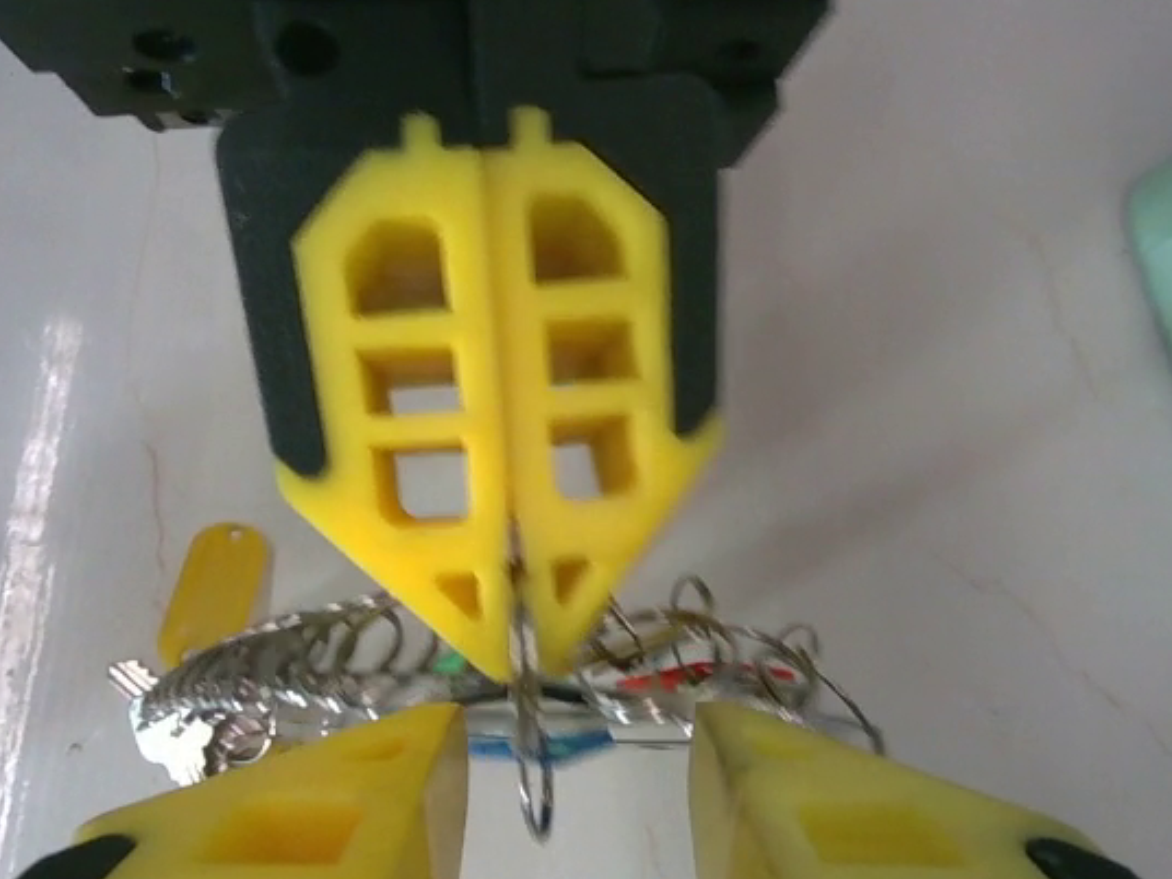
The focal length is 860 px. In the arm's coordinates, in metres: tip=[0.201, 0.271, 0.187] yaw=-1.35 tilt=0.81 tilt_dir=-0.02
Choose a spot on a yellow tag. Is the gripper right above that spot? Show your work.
Yellow tag: pixel (219, 582)
Spot straight below the gripper: (556, 743)
Gap right in the picture ≈ -0.066 m
Gap up in the picture ≈ 0.039 m
Picture right, in the arm's axes = (cos(yaw), sin(yaw)) = (cos(-1.35), sin(-1.35)) = (0.219, -0.976)
Picture up, in the arm's axes = (-sin(yaw), cos(yaw)) = (0.976, 0.219)
Move = gap right × picture right + gap up × picture up = -0.066 × (0.219, -0.976) + 0.039 × (0.976, 0.219) = (0.024, 0.073) m
New position = tip + move = (0.201, 0.271) + (0.024, 0.073) = (0.225, 0.344) m
Length of the move = √(0.024² + 0.073²) = 0.077 m
Lined up (within 0.02 m)? 0.077 ≥ 0.02, so no
